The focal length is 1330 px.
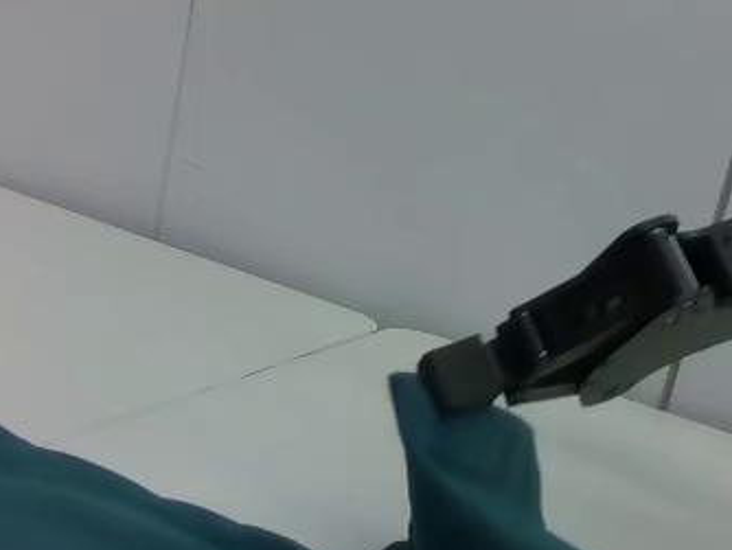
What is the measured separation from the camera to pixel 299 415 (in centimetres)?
67.5

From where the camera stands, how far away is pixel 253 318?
0.823m

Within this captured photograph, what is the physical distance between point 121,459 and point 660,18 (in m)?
0.421

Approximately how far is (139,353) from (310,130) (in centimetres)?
25.0

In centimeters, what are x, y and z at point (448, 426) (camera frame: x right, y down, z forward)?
(2.9, 5.3, 46.5)

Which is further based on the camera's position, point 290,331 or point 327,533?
point 290,331

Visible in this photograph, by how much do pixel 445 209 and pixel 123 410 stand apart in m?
0.311

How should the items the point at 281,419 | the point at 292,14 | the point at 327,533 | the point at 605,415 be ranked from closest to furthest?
the point at 327,533 < the point at 281,419 < the point at 605,415 < the point at 292,14

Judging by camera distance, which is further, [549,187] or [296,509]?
[549,187]

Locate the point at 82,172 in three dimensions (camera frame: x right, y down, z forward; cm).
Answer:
(-21.0, -7.6, 98.8)

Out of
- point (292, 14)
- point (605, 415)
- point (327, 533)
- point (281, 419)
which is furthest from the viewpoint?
point (292, 14)

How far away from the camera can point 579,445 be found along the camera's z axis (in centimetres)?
71.8

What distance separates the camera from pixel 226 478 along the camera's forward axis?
0.575 m

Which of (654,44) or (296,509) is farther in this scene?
(654,44)

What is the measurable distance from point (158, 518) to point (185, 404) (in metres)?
0.148

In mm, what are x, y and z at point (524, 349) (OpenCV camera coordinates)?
(56, 26, 467)

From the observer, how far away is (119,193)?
97.7 cm

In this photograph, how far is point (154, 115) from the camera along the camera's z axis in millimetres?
955

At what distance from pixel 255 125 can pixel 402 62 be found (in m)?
0.118

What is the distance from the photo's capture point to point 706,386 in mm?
810

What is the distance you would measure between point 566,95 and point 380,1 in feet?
0.453

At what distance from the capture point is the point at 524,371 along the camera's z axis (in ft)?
1.540

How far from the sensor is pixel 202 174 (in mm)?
944
